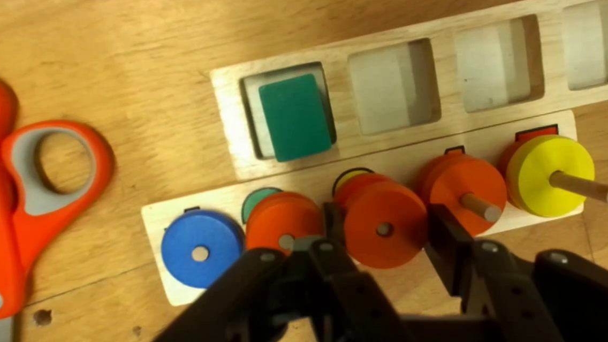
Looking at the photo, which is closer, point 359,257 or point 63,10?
point 359,257

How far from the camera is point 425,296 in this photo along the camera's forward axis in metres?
0.213

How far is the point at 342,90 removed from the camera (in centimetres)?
18.2

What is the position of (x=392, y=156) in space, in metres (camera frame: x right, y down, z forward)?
(0.042, -0.007, 0.188)

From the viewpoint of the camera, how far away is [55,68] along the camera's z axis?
192 mm

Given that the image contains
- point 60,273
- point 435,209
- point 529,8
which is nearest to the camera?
point 435,209

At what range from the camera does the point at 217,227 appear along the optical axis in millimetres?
182

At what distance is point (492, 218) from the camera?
0.156m

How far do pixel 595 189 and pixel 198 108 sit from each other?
174 mm

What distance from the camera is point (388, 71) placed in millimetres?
191

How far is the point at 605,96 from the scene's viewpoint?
0.186m

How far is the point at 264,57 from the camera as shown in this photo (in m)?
0.192

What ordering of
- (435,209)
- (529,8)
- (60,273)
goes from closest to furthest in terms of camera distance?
(435,209), (529,8), (60,273)

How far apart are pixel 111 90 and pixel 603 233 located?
26.8 centimetres

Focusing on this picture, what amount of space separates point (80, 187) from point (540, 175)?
0.721ft

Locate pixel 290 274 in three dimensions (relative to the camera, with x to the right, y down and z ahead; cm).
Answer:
(-0.4, 3.2, 11.9)

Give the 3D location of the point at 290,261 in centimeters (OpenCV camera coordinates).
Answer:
(-0.4, 2.9, 12.6)

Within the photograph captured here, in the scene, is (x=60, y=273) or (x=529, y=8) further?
(x=60, y=273)

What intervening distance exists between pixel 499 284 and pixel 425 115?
113mm

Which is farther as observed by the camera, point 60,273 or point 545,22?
point 60,273

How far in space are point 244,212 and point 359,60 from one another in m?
0.092

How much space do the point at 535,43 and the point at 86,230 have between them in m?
0.240

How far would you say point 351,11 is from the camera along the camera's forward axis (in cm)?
19.0
